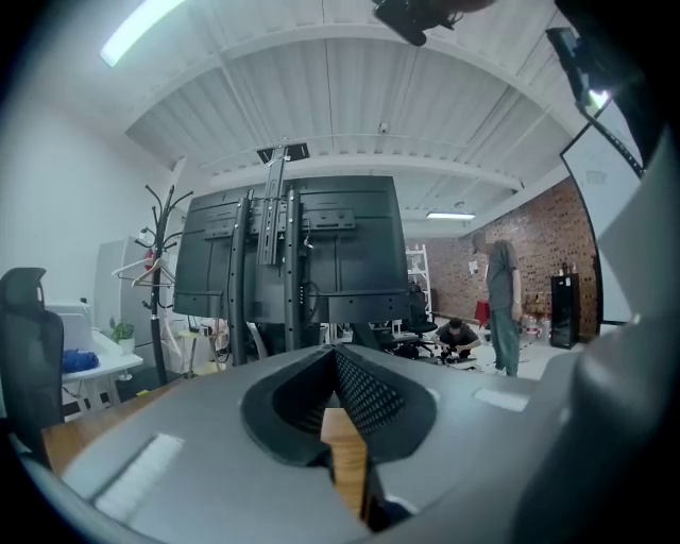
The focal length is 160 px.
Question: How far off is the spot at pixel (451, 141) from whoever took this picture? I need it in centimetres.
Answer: 148.2 centimetres

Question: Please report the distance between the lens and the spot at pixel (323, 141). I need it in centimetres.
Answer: 165.8 centimetres

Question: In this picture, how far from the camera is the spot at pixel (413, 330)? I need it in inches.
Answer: 90.0 inches

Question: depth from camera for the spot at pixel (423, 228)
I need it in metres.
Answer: 3.573 metres

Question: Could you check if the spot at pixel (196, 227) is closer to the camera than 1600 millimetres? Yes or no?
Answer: yes

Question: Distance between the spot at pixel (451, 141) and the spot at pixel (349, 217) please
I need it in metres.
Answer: 2.260 metres

